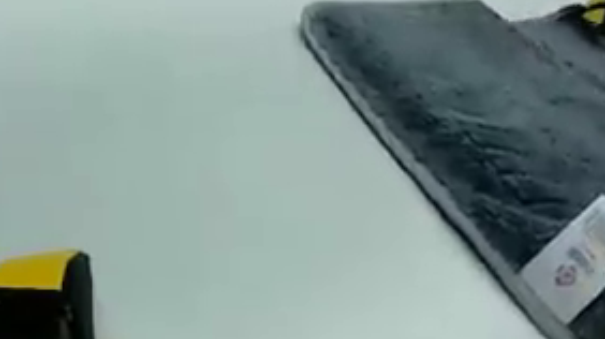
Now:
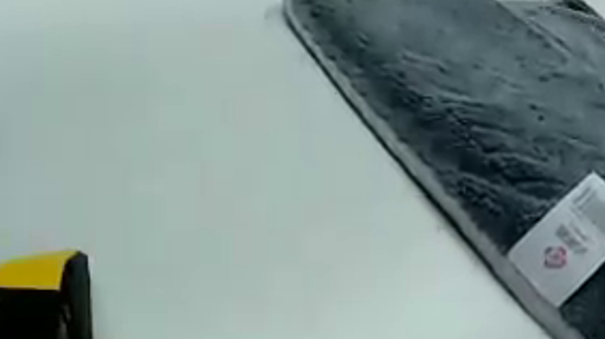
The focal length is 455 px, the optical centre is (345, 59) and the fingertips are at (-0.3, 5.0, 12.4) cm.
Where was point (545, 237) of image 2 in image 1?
[557, 257]
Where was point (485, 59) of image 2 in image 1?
[499, 81]
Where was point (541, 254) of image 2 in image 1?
[553, 272]
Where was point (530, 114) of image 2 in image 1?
[543, 137]
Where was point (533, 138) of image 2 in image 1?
[545, 160]
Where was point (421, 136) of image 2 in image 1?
[437, 156]
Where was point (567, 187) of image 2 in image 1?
[578, 208]
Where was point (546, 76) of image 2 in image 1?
[556, 99]
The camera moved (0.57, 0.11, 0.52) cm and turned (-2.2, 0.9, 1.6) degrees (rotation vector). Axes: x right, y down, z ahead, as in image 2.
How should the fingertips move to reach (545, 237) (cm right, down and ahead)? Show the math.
Same point in image 1: (557, 257)
Lens distortion: too large to triangulate
Depth ≈ 15.0 cm
Right of the camera ≈ 7.5 cm
Down from the camera ≈ 6.7 cm
From the fingertips = (right, down, depth) - fingertips = (7.5, 6.7, 15.0) - (-0.3, 5.0, 12.4) = (7.8, 1.7, 2.6) cm
Would closing now pinch that exact spot? no
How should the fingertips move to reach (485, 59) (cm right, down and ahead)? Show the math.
Same point in image 1: (499, 81)
Lens distortion: small
Without the rotation = (499, 81) rotated by (2.2, -0.9, -1.6) degrees = (491, 59)
Shift in x = 491 - 485 = 6 px, too small to triangulate
Depth ≈ 28.3 cm
Right of the camera ≈ 9.0 cm
Down from the camera ≈ 0.0 cm
From the fingertips = (right, down, depth) - fingertips = (9.0, 0.0, 28.3) - (-0.3, 5.0, 12.4) = (9.3, -5.0, 15.9) cm
Would closing now pinch that exact spot? no
